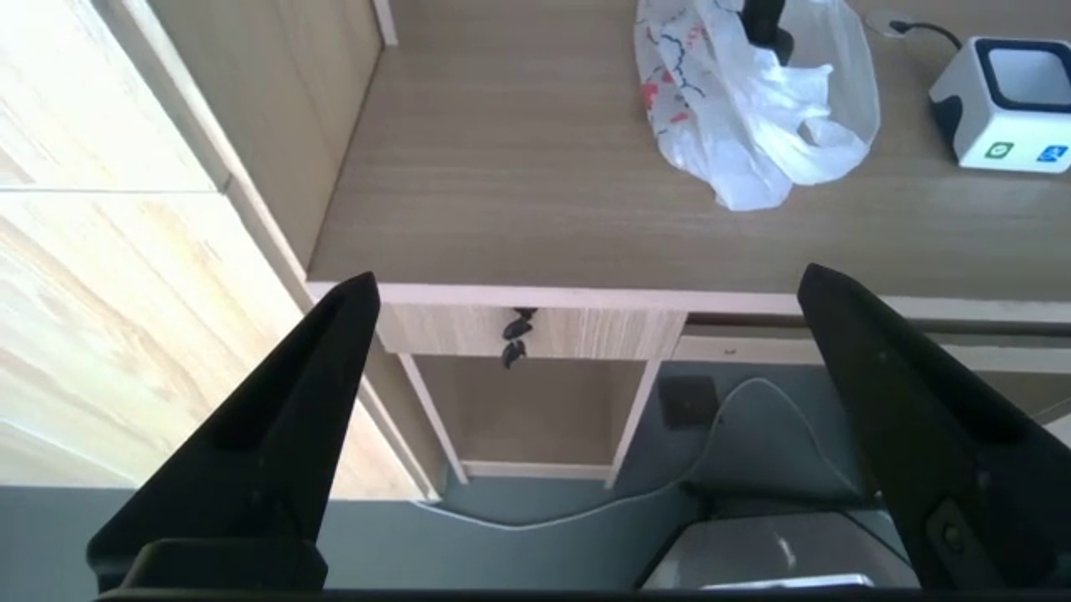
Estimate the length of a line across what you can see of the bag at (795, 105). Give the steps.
Real size: about 20.3 cm
Edge pixels: (646, 105), (877, 105)
Size in pixels = 877 - 646 = 231 px
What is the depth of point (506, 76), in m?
0.577
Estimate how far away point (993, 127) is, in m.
0.469
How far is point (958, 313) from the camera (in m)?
0.434
